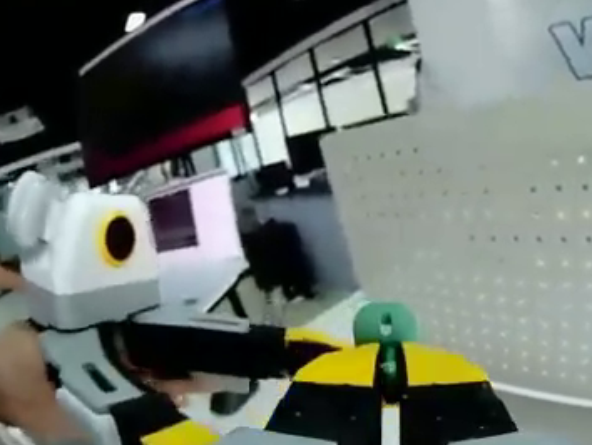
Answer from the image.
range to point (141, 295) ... 18.0 centimetres
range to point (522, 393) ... 35.2 centimetres
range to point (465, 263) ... 36.5 centimetres
